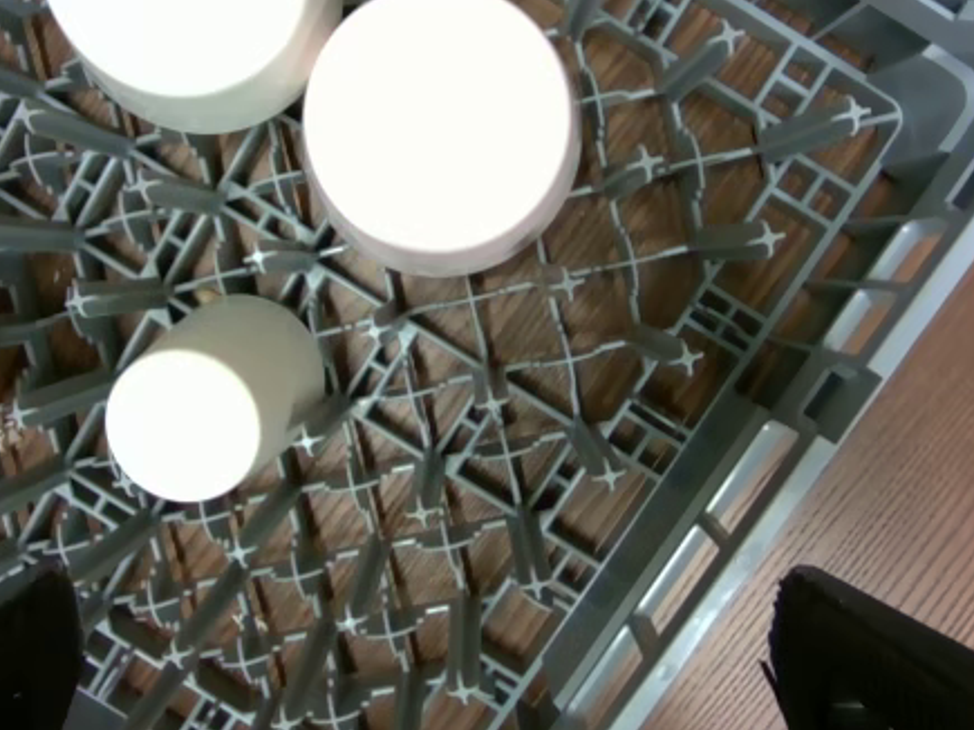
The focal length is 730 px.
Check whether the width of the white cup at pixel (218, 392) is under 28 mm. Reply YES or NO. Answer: NO
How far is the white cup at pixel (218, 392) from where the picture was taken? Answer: 10.1 in from the camera.
